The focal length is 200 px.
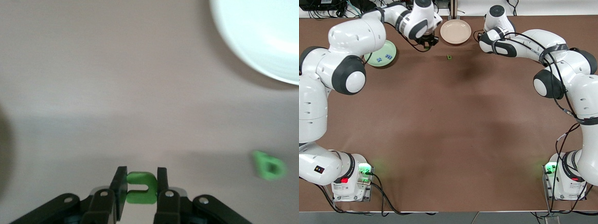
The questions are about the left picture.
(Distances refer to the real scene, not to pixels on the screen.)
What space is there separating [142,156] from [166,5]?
0.186 metres

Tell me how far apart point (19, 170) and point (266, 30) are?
35.1cm

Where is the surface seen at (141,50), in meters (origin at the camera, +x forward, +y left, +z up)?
(0.242, 0.010, 0.075)

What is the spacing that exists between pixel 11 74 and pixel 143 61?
0.176 m

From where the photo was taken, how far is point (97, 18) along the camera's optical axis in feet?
0.817

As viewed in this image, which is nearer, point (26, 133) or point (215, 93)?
point (215, 93)

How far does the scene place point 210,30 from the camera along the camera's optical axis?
232 mm

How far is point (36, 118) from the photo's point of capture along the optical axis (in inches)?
10.20

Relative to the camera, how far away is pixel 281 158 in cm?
22.3

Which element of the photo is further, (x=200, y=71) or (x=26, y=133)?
(x=26, y=133)

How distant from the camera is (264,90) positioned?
22.5cm

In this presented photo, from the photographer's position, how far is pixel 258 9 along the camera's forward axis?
22.3cm

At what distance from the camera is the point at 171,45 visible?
238 millimetres

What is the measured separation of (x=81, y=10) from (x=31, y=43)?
0.079 metres

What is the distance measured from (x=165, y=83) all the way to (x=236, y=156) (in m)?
0.119

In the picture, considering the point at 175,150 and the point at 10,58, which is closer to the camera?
the point at 175,150

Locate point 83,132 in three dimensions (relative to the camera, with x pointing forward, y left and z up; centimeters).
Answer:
(25.1, 8.2, -2.6)

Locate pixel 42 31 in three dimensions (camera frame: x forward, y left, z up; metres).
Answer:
(0.258, 0.139, 0.104)

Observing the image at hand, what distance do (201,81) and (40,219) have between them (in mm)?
199

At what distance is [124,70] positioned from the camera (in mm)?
245

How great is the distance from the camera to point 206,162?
0.233 meters
